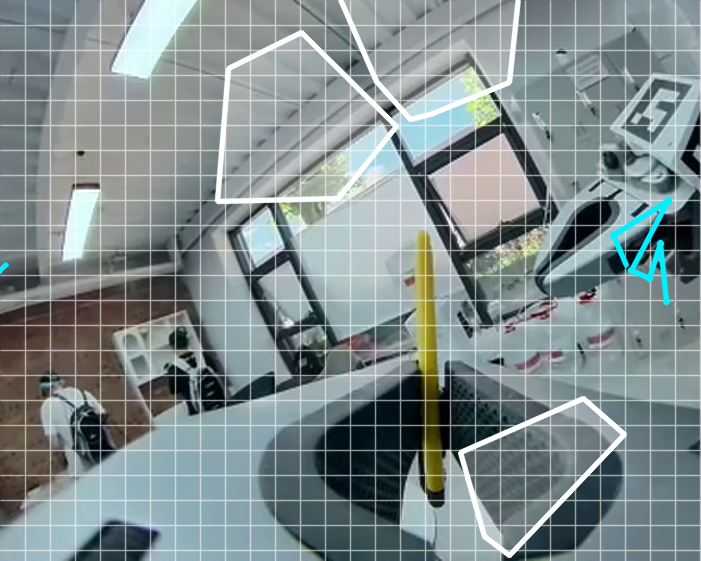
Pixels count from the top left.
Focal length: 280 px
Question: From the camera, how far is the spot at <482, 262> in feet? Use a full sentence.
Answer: The photo places the spot at <482, 262> at a depth of 7.9 feet.

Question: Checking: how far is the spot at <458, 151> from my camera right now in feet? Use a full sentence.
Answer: In this image, the depth of the spot at <458, 151> is roughly 7.5 feet.

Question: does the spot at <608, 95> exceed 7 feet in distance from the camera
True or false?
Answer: False

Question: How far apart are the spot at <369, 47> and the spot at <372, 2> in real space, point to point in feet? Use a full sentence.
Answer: The actual distance between the spot at <369, 47> and the spot at <372, 2> is close to 1.6 feet.

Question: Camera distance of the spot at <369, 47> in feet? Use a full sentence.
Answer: Seen from the camera, the spot at <369, 47> lies at a depth of 6.4 feet.

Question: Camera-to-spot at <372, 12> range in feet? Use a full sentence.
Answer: Seen from the camera, the spot at <372, 12> lies at a depth of 5.1 feet.

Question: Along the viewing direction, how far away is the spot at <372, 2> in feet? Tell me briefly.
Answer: The spot at <372, 2> is at a depth of 4.8 feet.

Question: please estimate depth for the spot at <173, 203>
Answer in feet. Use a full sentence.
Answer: The range from the camera to the spot at <173, 203> is 10.9 feet.

